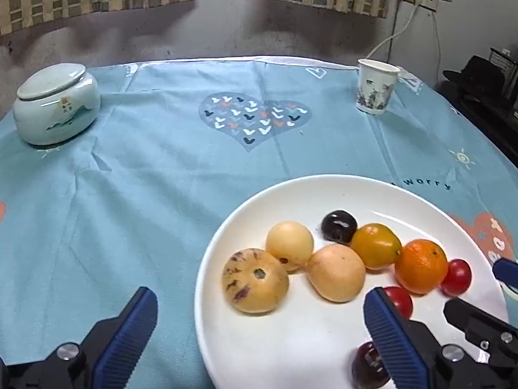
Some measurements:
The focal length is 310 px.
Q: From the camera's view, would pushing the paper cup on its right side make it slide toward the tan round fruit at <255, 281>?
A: yes
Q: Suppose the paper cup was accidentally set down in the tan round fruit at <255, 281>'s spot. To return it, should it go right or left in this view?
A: right
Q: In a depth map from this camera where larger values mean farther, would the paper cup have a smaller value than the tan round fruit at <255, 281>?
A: no
